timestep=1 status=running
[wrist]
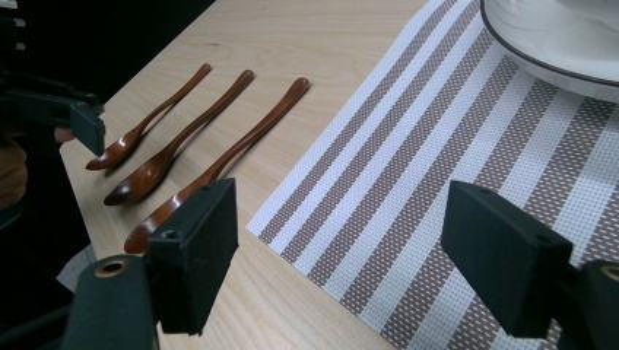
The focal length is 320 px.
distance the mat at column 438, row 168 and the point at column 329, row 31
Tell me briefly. I'd say 20.4 centimetres.
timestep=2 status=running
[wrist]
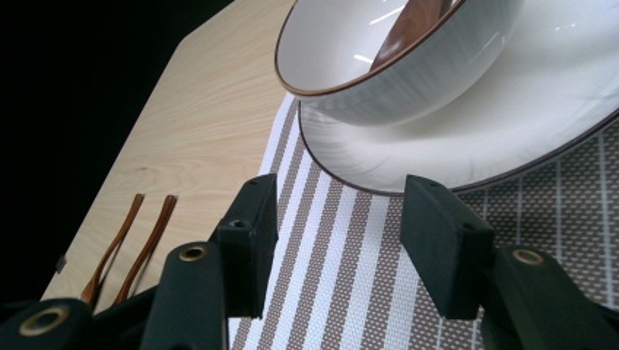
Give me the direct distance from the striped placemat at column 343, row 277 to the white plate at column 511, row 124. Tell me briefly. About 10.9 centimetres apart.
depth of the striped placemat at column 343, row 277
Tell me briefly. 16.9 centimetres or so.
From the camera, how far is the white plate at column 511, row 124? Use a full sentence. The camera is 13.8 centimetres from the white plate at column 511, row 124.
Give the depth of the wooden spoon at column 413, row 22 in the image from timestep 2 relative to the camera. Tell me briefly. Looks like 15.0 centimetres.
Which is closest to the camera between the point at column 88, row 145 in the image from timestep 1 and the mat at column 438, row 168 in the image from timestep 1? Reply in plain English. The mat at column 438, row 168 in the image from timestep 1, by the look of it.
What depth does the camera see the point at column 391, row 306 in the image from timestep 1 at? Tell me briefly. The depth is 13.1 centimetres.
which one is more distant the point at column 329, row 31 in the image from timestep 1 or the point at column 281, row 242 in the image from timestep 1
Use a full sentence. The point at column 329, row 31 in the image from timestep 1 is more distant.
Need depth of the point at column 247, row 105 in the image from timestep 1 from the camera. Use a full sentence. The point at column 247, row 105 in the image from timestep 1 sits about 29.5 centimetres away.
